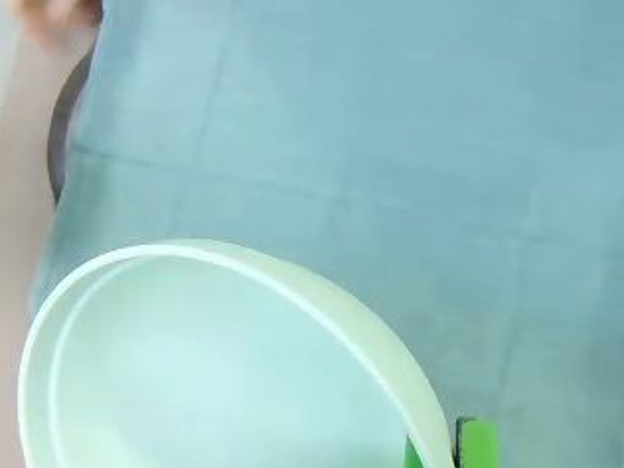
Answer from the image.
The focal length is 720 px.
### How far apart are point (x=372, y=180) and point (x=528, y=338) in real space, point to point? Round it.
13 centimetres

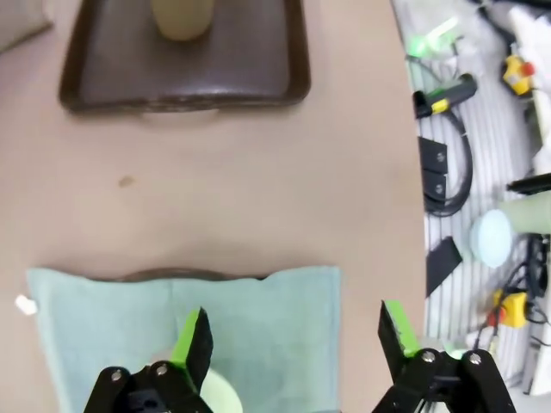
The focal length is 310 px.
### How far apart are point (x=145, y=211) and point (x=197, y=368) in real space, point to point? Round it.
24 centimetres

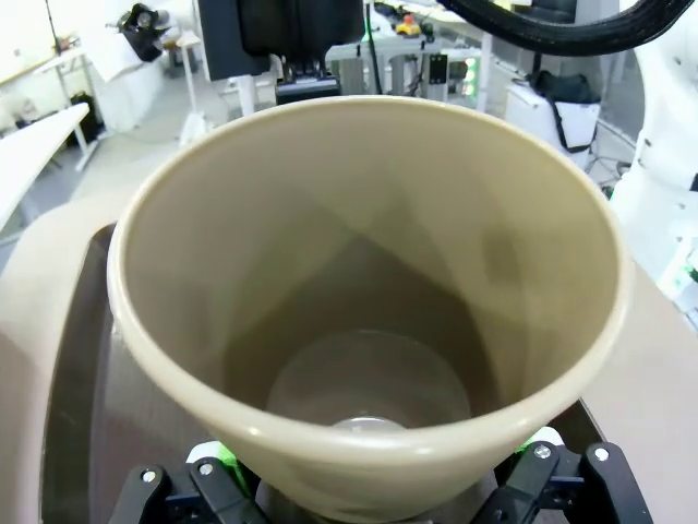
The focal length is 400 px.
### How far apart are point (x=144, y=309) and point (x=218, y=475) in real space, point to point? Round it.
5 centimetres

